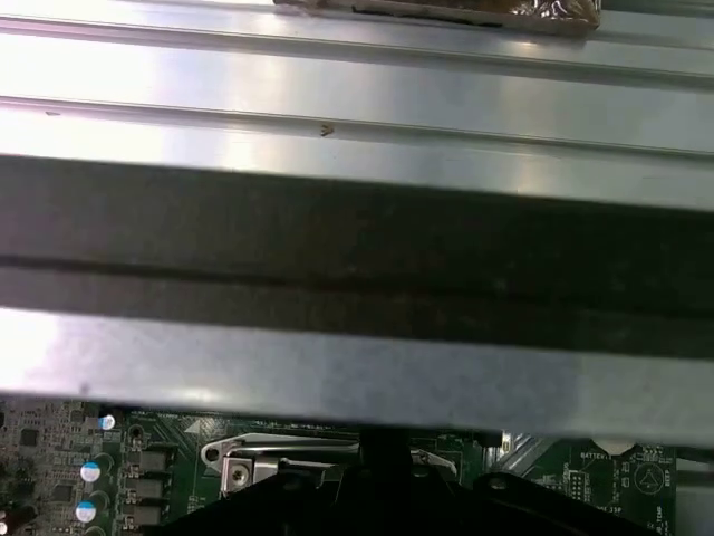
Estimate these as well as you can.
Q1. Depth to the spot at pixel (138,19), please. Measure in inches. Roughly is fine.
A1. 8 inches

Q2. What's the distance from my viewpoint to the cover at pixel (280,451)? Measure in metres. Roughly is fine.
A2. 0.18 metres

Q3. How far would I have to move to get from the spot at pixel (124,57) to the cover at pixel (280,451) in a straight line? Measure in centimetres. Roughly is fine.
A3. 19 centimetres

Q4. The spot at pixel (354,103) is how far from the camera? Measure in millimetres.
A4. 211 millimetres

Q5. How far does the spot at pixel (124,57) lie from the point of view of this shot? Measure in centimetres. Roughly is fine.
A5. 21 centimetres

